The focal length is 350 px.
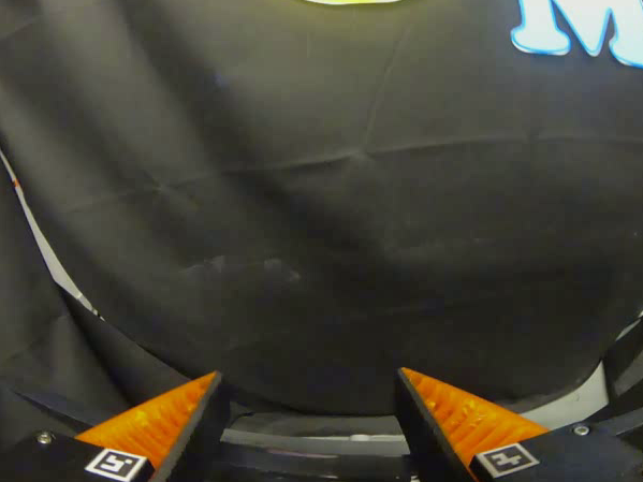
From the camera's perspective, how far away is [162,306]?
0.645 meters

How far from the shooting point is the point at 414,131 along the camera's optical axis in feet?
1.717

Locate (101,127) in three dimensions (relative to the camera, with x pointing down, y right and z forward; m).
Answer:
(-0.204, -0.346, 0.448)

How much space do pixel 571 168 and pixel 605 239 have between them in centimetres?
22.7

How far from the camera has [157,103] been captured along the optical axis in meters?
0.461

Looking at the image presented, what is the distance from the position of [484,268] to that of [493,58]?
45.5cm

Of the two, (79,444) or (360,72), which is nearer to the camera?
(79,444)

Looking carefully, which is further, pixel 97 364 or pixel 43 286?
pixel 97 364

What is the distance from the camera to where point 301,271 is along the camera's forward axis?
0.657 metres

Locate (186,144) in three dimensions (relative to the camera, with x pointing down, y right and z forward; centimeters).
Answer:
(-17.5, -21.4, 50.9)

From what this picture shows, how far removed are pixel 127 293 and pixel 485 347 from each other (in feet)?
2.715

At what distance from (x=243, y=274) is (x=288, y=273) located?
8.5 centimetres

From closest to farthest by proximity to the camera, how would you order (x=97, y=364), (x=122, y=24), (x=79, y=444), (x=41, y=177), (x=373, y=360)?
(x=79, y=444) → (x=122, y=24) → (x=41, y=177) → (x=97, y=364) → (x=373, y=360)

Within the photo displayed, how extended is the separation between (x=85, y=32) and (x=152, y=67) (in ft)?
0.476

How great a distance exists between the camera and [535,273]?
651mm

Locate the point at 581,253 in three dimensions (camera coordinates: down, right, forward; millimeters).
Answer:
(35, 565, 614)

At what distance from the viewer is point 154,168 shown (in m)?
0.515

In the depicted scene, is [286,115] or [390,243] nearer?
[286,115]

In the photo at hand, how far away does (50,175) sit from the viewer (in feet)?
1.470

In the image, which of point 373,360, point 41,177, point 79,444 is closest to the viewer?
point 79,444

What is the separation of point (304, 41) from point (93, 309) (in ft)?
2.310

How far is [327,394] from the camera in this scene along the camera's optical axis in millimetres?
843

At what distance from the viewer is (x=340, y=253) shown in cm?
64.3
